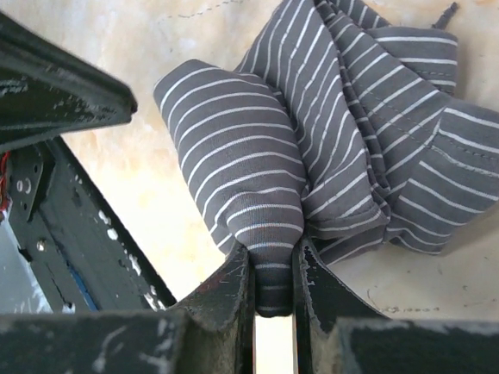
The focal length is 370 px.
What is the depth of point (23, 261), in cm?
34.2
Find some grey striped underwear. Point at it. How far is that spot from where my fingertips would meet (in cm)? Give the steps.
Where the fingertips would meet: at (279, 238), depth ~ 14.9 cm
Grey striped underwear: at (333, 147), depth ~ 12.9 cm
Ahead = object depth - fingertip depth = 12.9 - 14.9 = -2.0 cm
Right of the fingertips ~ 1.9 cm
Down from the fingertips ~ -3.4 cm
Distance = sqrt(ahead**2 + right**2 + down**2) = sqrt((-2.0)**2 + 1.9**2 + (-3.4)**2) = 4.4 cm
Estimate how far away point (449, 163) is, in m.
0.114
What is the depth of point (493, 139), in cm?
10.8
